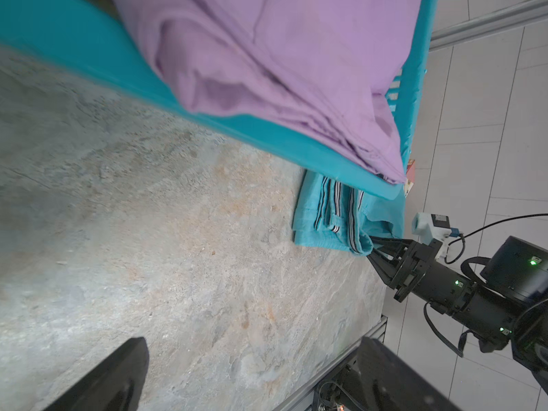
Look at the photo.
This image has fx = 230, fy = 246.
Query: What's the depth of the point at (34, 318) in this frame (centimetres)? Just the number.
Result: 11.7
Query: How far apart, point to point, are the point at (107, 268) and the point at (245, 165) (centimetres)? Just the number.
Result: 13.3
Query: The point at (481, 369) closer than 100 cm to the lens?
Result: Yes.
